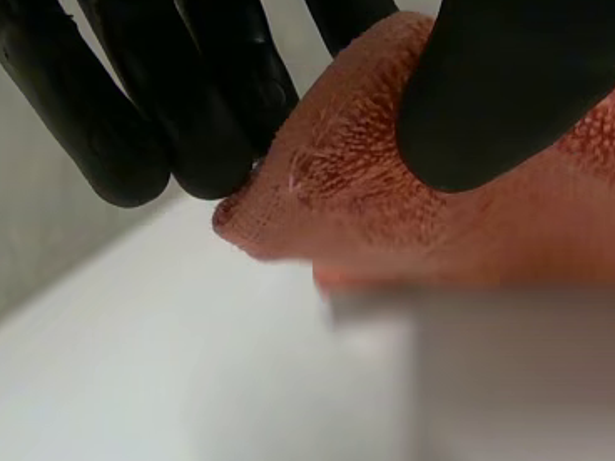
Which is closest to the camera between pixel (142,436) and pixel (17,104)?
pixel (142,436)

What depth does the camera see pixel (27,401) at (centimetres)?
48.9

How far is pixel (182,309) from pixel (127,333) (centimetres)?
5.1

